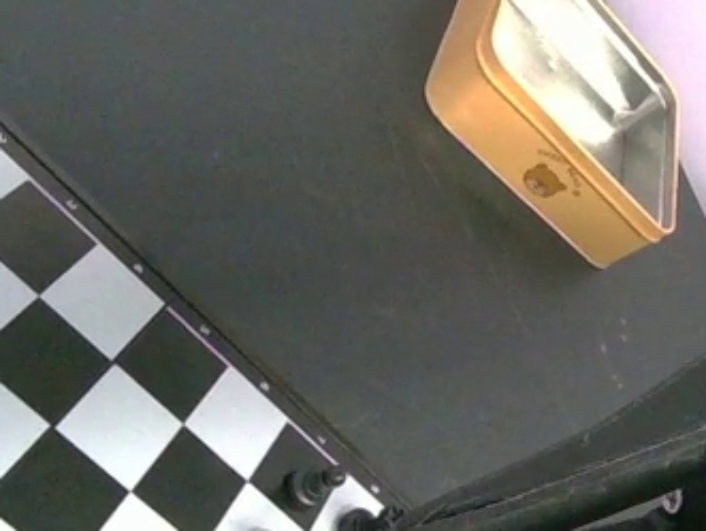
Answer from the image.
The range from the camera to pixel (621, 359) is 53.4cm.
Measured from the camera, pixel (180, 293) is 32.7cm away.
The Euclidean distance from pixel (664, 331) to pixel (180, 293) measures 39.4cm.
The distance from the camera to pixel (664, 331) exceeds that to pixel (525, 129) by 8.9cm.
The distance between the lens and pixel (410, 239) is 45.0cm.
